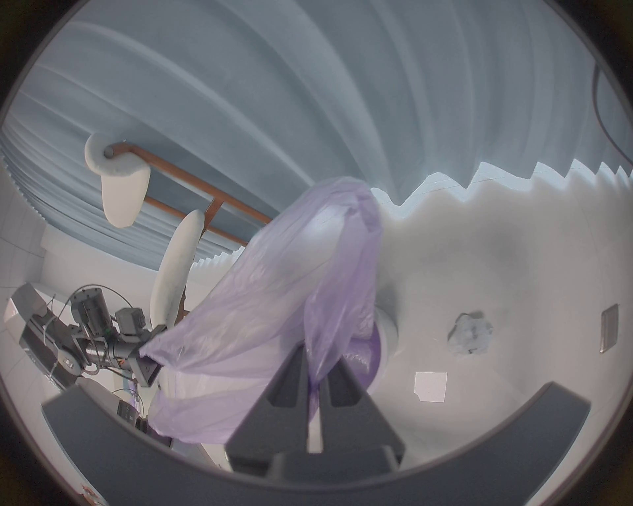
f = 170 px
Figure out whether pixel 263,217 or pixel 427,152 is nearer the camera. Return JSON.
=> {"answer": "pixel 427,152"}
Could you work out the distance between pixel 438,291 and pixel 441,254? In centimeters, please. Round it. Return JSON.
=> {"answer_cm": 11}
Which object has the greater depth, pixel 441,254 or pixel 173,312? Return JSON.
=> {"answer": "pixel 441,254"}
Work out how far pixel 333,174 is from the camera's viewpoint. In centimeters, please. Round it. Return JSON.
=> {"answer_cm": 47}
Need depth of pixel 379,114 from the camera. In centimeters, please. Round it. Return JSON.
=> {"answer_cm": 27}
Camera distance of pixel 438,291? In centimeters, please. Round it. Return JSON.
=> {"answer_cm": 39}
